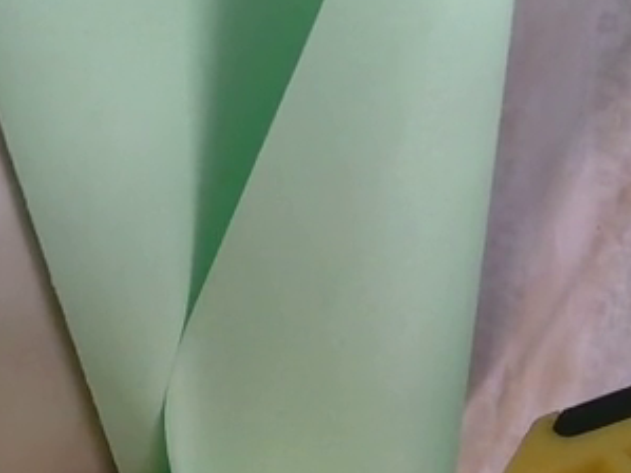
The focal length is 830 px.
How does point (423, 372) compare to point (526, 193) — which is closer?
point (423, 372)

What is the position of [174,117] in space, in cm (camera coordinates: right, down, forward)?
(-1.4, -1.2, 8.3)

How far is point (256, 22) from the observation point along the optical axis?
0.292 ft

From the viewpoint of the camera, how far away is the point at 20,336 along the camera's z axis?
2.99 inches

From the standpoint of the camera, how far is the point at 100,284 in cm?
8.1

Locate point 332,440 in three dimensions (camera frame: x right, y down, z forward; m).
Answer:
(0.002, 0.028, 0.115)

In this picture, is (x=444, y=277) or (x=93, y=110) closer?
(x=93, y=110)

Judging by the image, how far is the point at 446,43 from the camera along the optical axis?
0.11m

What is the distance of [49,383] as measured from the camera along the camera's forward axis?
0.08 meters

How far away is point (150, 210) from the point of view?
0.274 feet

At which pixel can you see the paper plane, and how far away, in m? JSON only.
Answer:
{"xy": [311, 136], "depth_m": 0.099}

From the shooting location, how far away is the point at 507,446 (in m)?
0.22

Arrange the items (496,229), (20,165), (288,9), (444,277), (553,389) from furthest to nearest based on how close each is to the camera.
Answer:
(553,389), (496,229), (444,277), (288,9), (20,165)

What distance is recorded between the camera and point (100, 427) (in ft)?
0.29

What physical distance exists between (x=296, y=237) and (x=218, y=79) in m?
0.02

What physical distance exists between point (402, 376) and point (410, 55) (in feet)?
0.15

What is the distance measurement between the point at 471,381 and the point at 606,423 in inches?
2.63
